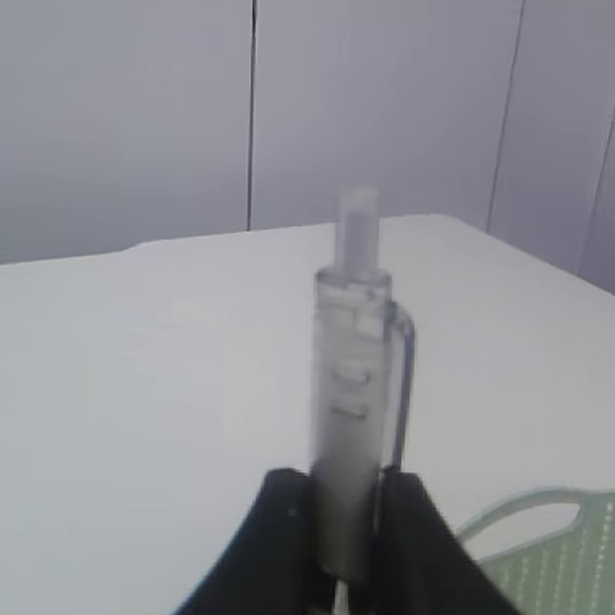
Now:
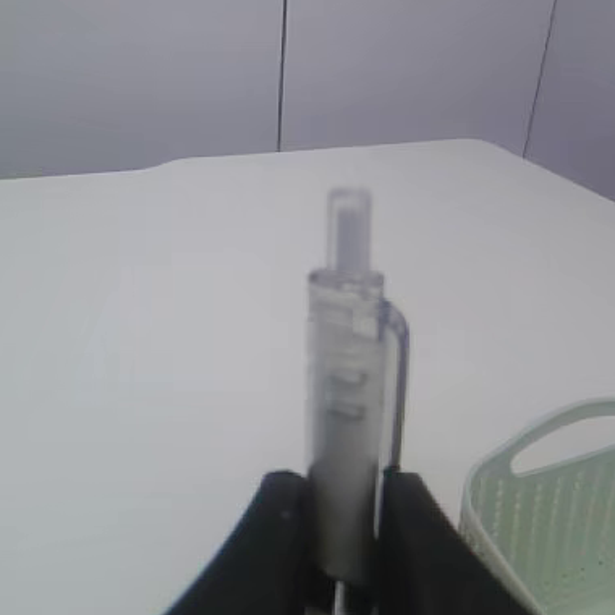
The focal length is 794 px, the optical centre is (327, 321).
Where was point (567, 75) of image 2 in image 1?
[524, 153]
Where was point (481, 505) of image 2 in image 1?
hidden
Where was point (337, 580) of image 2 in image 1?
moved
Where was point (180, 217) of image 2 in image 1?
[151, 301]
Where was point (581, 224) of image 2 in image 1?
[540, 298]
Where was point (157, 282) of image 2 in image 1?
[128, 368]
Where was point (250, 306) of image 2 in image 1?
[218, 390]
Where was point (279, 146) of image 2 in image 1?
[249, 226]
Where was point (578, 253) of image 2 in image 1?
[537, 328]
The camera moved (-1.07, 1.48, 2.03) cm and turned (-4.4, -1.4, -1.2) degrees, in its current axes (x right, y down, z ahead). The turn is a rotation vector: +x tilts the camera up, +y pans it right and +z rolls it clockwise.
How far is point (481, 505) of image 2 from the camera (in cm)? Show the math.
Same point in image 1: hidden, so can't triangulate
Estimated depth: about 29.5 cm
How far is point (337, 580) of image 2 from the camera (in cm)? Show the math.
Same point in image 1: it moved, so can't triangulate
Estimated depth: about 11.6 cm
